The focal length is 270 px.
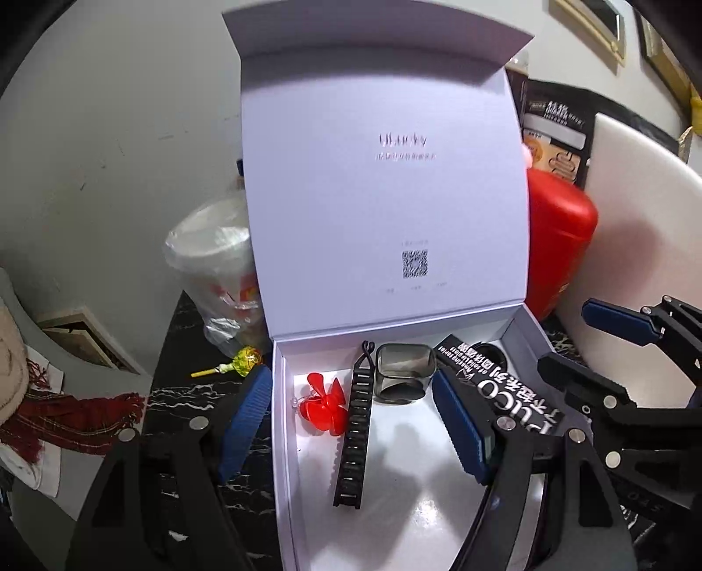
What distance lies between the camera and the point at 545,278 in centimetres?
20.9

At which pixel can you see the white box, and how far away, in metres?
(281, 439), 0.156 metres

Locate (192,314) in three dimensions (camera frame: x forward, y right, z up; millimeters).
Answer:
(297, -198, -22)

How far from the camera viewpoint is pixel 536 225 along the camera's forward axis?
0.616 ft

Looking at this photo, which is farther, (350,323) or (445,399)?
(350,323)

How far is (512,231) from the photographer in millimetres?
190

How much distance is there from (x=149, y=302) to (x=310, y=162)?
518 millimetres

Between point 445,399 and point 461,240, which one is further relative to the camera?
point 461,240

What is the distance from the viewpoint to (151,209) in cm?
33.2

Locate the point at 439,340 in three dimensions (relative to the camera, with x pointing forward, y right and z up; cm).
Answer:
(22.7, 8.0, -3.8)

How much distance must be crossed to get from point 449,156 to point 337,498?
252 mm

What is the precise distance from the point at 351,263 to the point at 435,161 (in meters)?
0.097

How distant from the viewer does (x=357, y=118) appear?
157 mm

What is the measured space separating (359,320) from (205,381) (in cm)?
17.1

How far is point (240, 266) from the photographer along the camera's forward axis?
0.597 feet

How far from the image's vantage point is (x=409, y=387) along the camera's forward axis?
19.2 centimetres

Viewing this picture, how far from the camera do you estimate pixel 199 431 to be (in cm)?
6.8

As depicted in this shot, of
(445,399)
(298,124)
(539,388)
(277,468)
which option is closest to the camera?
(445,399)

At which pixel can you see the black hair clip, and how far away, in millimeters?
[354, 433], 173 millimeters
